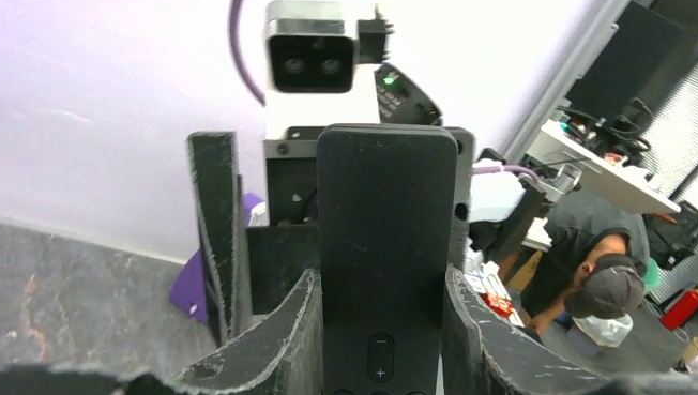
1. In this picture, how far from the camera is the remote control seen at (385, 228)? No need to be exact.
130mm
2. Estimate depth: the surface at (202, 393). No need to be exact.
45mm
3. Estimate the real-world distance between the surface at (14, 110) and the surface at (202, 393). No need to be exact.
794mm
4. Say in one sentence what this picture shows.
A gripper holds up a long black object that looks like a remote control, in a room with a pale wall and a person bending down in the background.
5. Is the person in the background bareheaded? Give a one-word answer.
No
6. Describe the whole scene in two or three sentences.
Dark, worn gripper fingers hold a slim black object with a plus sign on one of its buttons, and other equipment stands behind it. To the left are a pale wall and a grey marbled surface. To the right, the tilted view shows a person in a cap bending over near a white desk with cables and clutter.
7. Farther one, the surface at (662, 169) or the surface at (14, 110)?
The surface at (662, 169)
